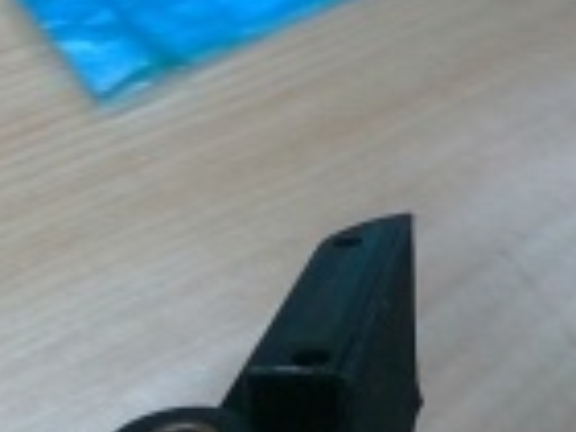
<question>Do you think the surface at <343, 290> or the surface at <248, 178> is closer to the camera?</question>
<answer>surface at <343, 290></answer>
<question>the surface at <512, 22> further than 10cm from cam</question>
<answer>Yes</answer>
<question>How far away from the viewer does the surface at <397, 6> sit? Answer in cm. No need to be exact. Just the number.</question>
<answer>21</answer>
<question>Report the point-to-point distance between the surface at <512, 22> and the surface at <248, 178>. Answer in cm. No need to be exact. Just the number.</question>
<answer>7</answer>
